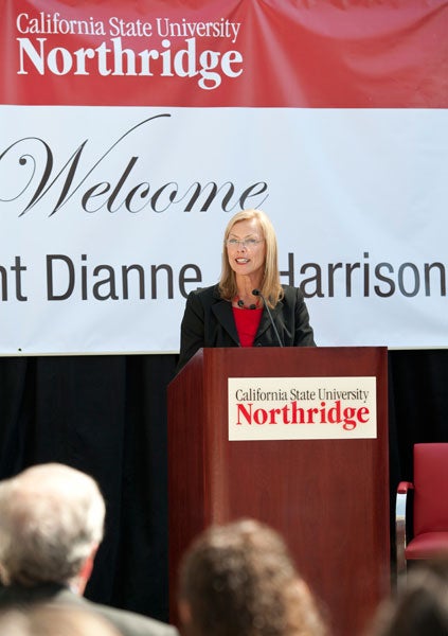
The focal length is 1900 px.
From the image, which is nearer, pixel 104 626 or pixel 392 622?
pixel 392 622

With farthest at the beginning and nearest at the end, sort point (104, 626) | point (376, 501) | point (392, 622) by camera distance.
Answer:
point (376, 501) → point (104, 626) → point (392, 622)

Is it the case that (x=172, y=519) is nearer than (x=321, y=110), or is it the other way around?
(x=172, y=519)

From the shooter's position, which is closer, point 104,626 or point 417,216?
point 104,626

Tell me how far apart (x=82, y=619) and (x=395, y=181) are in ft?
21.9

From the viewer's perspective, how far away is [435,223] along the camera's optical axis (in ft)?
29.6

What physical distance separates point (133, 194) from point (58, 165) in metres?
0.37

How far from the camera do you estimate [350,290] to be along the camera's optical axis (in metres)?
8.86

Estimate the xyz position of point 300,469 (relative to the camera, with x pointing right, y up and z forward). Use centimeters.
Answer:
(22, -43, 537)

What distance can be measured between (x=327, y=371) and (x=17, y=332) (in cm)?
346

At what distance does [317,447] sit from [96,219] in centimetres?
351

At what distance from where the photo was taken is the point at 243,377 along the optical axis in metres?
5.32

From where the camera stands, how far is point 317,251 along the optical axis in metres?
8.86

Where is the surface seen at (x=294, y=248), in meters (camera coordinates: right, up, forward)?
(0.33, 0.32, 8.84)

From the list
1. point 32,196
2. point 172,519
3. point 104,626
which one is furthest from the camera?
point 32,196

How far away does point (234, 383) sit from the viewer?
209 inches

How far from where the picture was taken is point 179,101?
347 inches

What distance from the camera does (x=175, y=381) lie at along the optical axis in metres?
6.56

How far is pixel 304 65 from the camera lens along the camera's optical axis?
29.5ft

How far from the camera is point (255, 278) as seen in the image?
6.72 meters

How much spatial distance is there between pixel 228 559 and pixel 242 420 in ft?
9.78

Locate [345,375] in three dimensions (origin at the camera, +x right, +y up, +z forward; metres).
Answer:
(0.35, -0.16, 5.39)

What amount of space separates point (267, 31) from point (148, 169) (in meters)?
0.89
